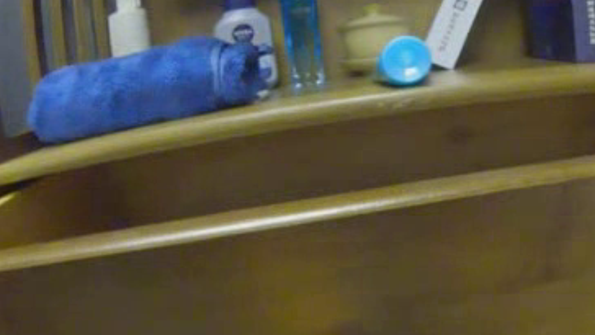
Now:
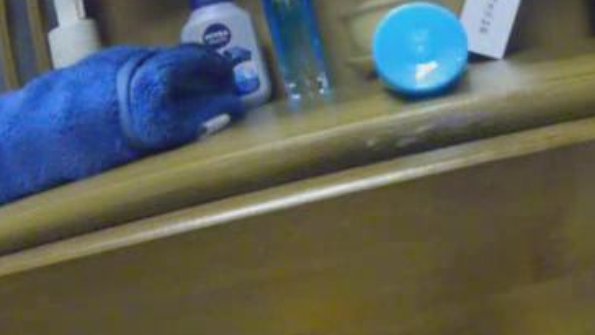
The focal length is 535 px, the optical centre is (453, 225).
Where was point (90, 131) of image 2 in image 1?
[191, 89]
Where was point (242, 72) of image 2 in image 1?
[263, 63]
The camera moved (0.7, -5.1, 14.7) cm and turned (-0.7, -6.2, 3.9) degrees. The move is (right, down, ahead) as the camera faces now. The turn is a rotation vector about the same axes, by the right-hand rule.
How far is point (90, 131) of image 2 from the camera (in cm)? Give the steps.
In image 1: (191, 89)
Lens distortion: too large to triangulate
Depth ≈ 18.7 cm
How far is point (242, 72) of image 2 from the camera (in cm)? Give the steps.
In image 1: (263, 63)
Lens distortion: too large to triangulate
Depth ≈ 39.0 cm
